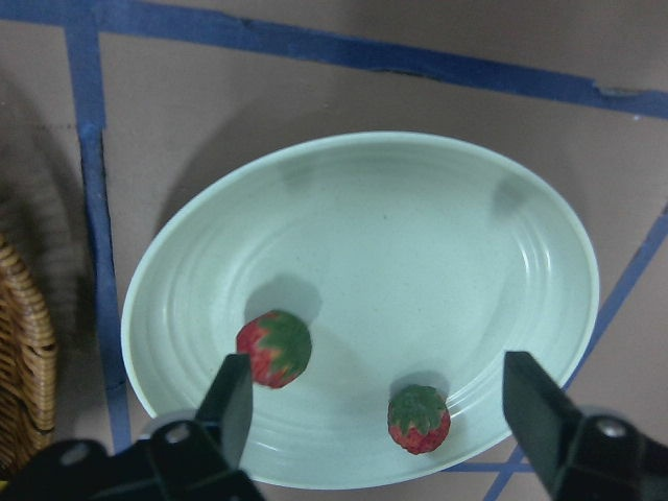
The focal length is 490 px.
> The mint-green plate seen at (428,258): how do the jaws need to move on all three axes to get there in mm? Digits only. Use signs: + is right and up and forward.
[23, 25, 50]
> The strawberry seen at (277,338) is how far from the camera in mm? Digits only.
199
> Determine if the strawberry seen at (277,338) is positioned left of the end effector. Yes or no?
yes
